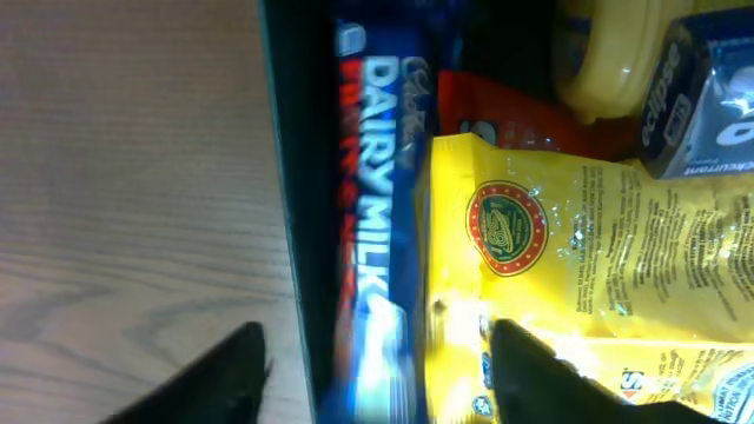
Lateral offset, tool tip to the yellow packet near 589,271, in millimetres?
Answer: The left-right offset of the yellow packet near 589,271 with respect to the end effector is 62 millimetres right.
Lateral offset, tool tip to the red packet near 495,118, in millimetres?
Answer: The left-right offset of the red packet near 495,118 with respect to the end effector is 44 millimetres right.
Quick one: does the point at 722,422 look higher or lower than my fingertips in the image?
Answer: The point at 722,422 is lower in the image.
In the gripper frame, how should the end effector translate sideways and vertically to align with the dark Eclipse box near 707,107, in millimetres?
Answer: To center the dark Eclipse box near 707,107 on the tool axis, the gripper moves 76 millimetres right and 57 millimetres up.
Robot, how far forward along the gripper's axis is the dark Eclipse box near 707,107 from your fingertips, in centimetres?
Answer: In the pointing direction, the distance still to close between the jaws and the dark Eclipse box near 707,107 is 1.6 centimetres.
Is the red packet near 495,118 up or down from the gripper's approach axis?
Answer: In the end effector's frame, the vertical direction toward the red packet near 495,118 is up.
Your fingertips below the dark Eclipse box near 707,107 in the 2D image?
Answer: Yes.
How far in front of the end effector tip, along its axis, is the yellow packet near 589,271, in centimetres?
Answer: Along where the gripper points, the separation between its tips and the yellow packet near 589,271 is 2.1 centimetres.
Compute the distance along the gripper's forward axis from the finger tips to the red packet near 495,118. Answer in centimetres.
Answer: The approach-axis offset between the TCP and the red packet near 495,118 is 7.0 centimetres.
